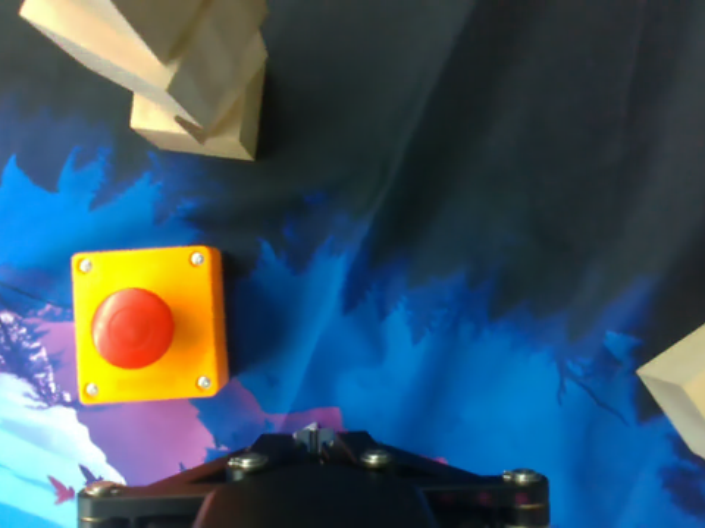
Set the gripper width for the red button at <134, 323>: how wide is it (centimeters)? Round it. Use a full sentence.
The physical width of the red button at <134, 323> comes out to 4 cm.

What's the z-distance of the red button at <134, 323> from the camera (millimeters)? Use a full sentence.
The z-distance from the camera to the red button at <134, 323> is 323 mm.

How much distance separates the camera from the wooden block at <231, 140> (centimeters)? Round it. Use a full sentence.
In camera coordinates, the wooden block at <231, 140> has a depth of 36 cm.

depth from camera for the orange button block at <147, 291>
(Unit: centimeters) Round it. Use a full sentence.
The orange button block at <147, 291> appears at a camera distance of 33 cm.

